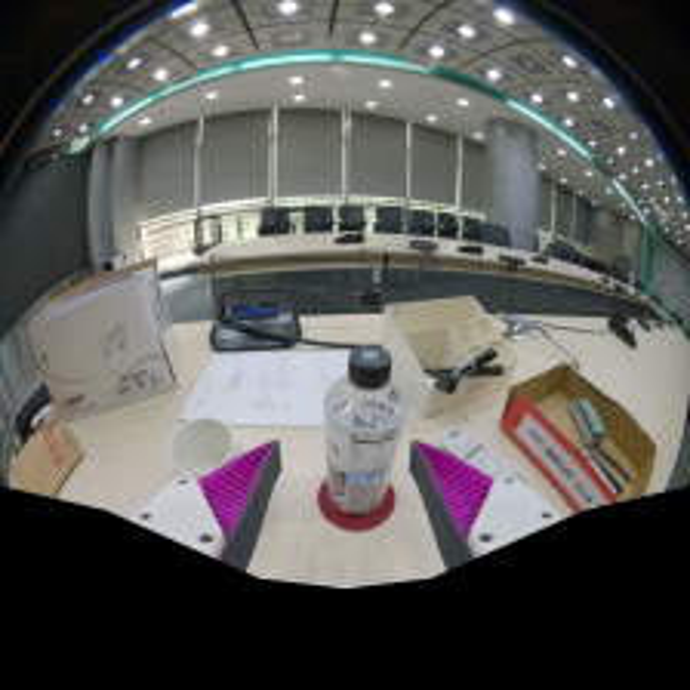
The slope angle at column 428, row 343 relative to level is 89 deg.
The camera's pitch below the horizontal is 30 deg.
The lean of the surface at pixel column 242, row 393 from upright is 89 deg.
